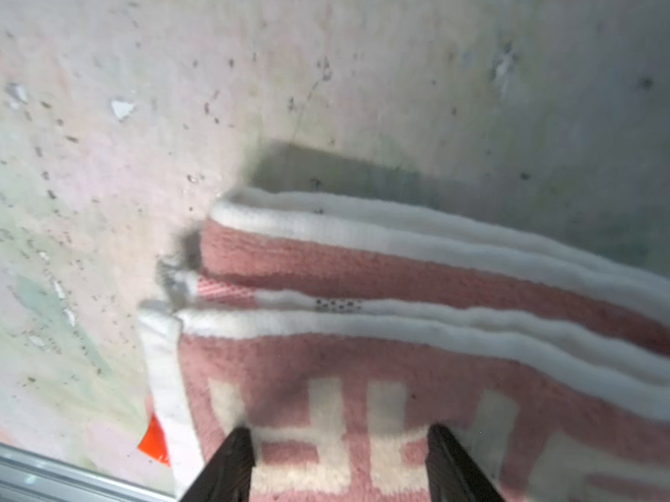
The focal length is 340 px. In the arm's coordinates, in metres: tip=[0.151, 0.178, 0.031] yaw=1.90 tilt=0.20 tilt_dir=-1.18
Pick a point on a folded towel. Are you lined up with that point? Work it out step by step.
Folded towel: at (417, 354)
Going straight down, the gripper lands at: (332, 442)
Gap right in the image ≈ 0.019 m
Gap up in the image ≈ 0.035 m
Image right, in the arm's axes = (cos(yaw), sin(yaw)) = (cos(1.90), sin(1.90)) = (-0.323, 0.946)
Image up, in the arm's axes = (-sin(yaw), cos(yaw)) = (-0.946, -0.323)
Move = gap right × image right + gap up × image up = 0.019 × (-0.323, 0.946) + 0.035 × (-0.946, -0.323) = (-0.039, 0.007) m
Target = tip + move = (0.151, 0.178) + (-0.039, 0.007) = (0.112, 0.185) m
Distance to move = √((-0.039)² + 0.007²) = 0.040 m
Lined up (within 0.02 m)? 0.040 ≥ 0.02, so no
